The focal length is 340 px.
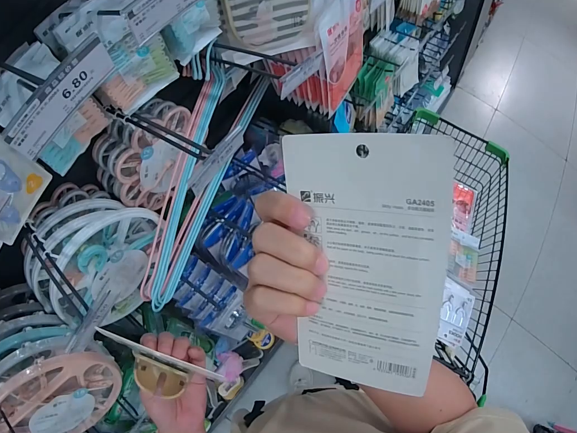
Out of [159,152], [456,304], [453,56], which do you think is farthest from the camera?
[453,56]

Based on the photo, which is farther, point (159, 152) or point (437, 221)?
point (159, 152)

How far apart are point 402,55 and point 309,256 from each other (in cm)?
101.1

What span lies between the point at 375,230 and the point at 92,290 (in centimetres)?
59.1

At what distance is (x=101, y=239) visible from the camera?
56.4 cm

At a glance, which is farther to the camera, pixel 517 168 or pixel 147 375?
pixel 517 168

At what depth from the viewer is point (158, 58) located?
0.425m

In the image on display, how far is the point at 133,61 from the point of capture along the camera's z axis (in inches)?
15.90

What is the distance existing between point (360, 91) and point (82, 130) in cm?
78.7

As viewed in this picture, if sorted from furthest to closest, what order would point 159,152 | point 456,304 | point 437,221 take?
point 456,304
point 159,152
point 437,221

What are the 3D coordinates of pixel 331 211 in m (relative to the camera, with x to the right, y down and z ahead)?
(0.027, -0.003, 0.211)

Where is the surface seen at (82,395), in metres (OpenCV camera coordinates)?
(-0.420, 0.350, 0.529)

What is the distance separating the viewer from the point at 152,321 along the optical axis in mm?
825

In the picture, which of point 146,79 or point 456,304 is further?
point 456,304

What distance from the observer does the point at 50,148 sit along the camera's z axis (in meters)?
0.396

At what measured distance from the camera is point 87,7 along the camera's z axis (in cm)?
32.5

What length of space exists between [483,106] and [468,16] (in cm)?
77.3

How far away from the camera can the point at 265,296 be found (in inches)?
8.41

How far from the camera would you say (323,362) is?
0.246 metres

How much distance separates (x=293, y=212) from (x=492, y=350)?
1.724 metres

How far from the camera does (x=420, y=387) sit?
0.678 feet

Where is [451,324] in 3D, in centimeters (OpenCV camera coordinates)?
(43.5, 27.4, 80.2)

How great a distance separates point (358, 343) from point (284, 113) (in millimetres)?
1037
